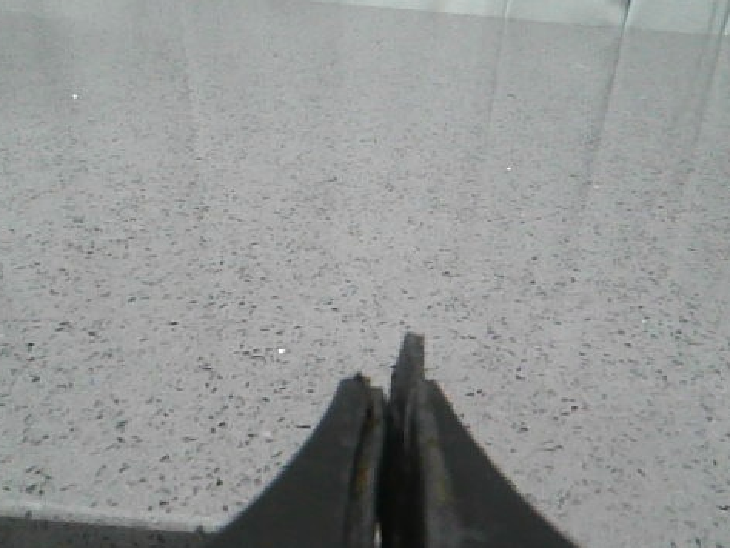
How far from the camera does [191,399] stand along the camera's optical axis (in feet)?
0.736

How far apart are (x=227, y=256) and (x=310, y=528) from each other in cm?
23.1

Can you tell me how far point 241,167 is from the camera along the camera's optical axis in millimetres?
377

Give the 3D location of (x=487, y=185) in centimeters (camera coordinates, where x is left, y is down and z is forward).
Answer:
(-6.1, -4.4, 37.3)

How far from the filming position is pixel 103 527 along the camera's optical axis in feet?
0.608

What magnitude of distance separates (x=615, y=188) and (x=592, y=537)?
0.232 meters

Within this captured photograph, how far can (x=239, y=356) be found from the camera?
0.243 metres

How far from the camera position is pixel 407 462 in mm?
103

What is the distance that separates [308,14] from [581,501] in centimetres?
58.8

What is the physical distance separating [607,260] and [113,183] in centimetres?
22.3

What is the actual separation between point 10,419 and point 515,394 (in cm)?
14.5

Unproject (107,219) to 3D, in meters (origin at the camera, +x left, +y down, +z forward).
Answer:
(0.107, -0.023, 0.320)

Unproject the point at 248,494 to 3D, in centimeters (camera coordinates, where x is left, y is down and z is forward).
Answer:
(2.9, 5.5, 19.3)

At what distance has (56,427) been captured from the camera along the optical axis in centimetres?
21.2

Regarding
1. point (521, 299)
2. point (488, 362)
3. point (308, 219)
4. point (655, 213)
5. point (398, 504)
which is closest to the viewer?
point (398, 504)

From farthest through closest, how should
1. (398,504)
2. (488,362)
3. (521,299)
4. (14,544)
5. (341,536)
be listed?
(521,299) → (488,362) → (14,544) → (398,504) → (341,536)

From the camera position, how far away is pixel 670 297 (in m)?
0.287

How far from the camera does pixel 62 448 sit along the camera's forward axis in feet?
0.672

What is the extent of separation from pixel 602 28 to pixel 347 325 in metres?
0.578

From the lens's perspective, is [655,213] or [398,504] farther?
[655,213]

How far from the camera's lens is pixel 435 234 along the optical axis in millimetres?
324

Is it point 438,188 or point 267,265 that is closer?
point 267,265

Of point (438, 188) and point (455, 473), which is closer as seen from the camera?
point (455, 473)
